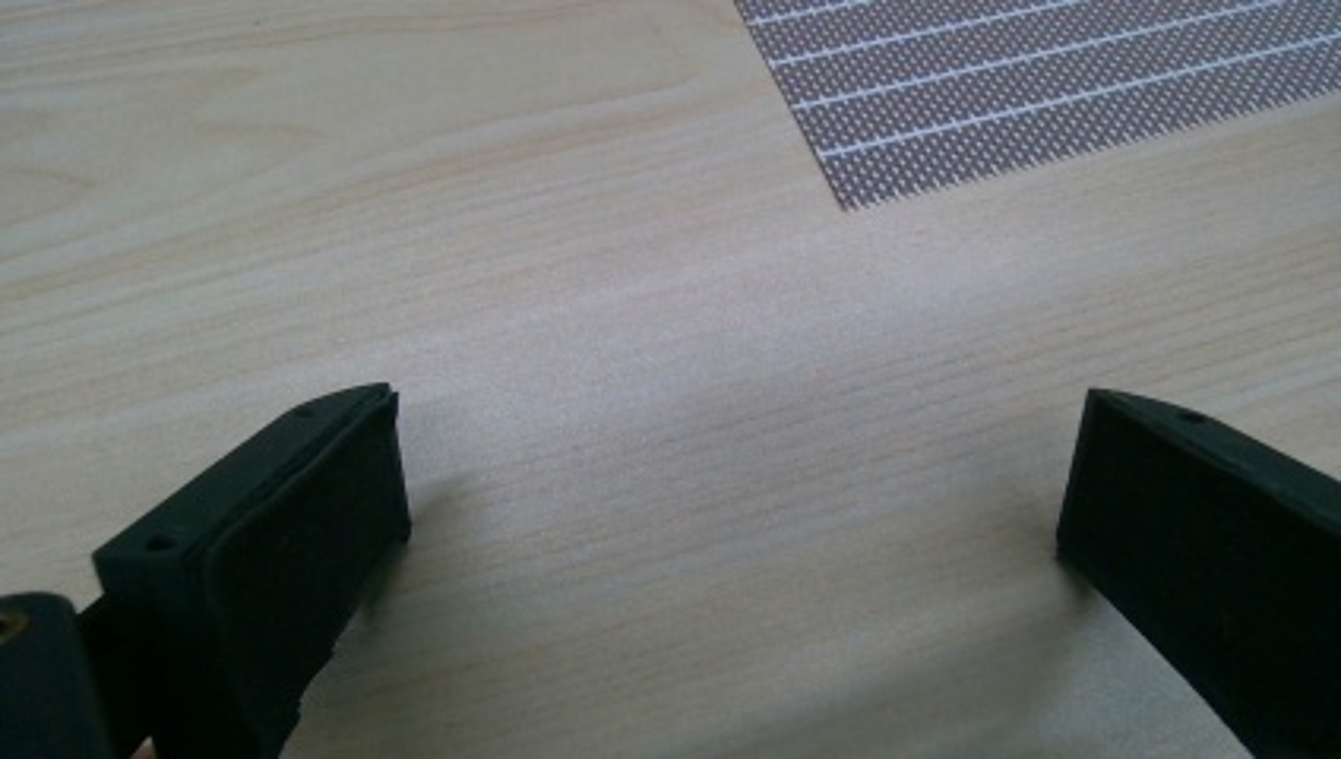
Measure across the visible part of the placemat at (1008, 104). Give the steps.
True size ≈ 9.7 cm
Edge pixels: (789, 104), (1288, 104)
Apparent size = 1288 - 789 = 499 px
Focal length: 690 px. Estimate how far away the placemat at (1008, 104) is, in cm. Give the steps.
Depth = focal length × true size / apparent size = 690 × 9.7 / 499 = 13.4 cm
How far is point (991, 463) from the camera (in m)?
0.101
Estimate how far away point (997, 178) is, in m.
0.125
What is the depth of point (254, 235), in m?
0.121
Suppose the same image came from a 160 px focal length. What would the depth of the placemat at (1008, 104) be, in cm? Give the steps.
Depth = focal length × true size / apparent size = 160 × 9.7 / 499 = 3.1 cm
